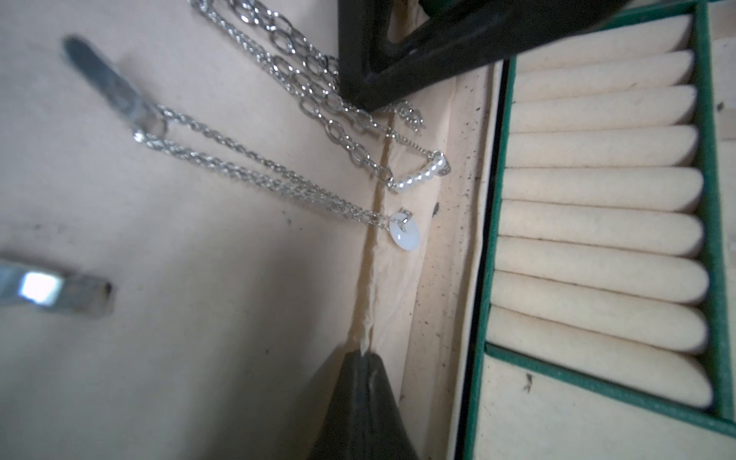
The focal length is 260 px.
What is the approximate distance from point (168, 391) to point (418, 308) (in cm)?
10.3

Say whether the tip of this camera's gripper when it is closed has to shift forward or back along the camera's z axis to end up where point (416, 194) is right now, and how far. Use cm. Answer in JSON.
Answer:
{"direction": "forward", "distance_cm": 3.9}

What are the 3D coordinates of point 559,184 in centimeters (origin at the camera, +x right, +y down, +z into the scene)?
(10.3, -1.9, 13.5)

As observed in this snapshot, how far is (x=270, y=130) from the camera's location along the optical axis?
0.080 m

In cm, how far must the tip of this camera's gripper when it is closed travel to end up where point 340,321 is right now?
1.8

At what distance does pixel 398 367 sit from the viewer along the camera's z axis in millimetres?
125

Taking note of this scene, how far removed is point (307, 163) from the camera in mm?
91

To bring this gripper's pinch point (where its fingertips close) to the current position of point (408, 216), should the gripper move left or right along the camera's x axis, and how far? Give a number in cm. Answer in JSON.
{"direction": "right", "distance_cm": 2.2}

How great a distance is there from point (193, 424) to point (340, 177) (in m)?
0.083

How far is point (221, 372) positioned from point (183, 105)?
0.066m

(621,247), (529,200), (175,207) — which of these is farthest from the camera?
(529,200)

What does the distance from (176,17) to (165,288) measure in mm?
60

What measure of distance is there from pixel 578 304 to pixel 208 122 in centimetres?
15.8

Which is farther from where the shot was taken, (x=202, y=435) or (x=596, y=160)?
(x=596, y=160)

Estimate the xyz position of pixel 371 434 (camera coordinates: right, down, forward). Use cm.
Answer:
(0.2, 4.8, 6.3)

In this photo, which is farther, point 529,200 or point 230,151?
point 529,200

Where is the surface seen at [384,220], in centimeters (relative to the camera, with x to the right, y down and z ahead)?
(0.9, -0.1, 11.9)

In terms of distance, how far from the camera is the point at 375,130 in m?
0.118

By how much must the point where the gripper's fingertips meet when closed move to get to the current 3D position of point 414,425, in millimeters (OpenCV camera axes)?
(23, 39, 26)

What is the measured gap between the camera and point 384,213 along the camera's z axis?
0.121 metres

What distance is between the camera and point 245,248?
0.075 metres

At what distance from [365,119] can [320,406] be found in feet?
0.364

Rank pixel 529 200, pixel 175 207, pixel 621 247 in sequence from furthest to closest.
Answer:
pixel 529 200 > pixel 621 247 > pixel 175 207

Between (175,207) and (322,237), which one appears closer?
(175,207)

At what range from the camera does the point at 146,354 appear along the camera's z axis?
0.059 metres

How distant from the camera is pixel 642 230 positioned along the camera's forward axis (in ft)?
0.372

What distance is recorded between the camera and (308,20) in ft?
0.287
